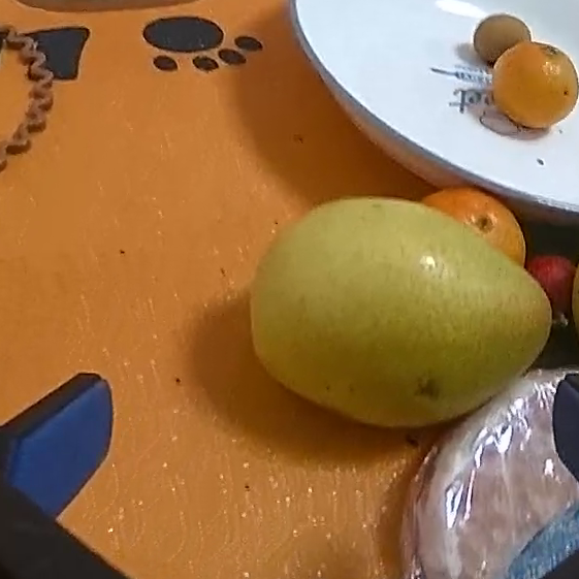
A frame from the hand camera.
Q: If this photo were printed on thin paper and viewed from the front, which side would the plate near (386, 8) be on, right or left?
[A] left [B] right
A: B
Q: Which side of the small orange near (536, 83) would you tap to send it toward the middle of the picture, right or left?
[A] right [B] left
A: A
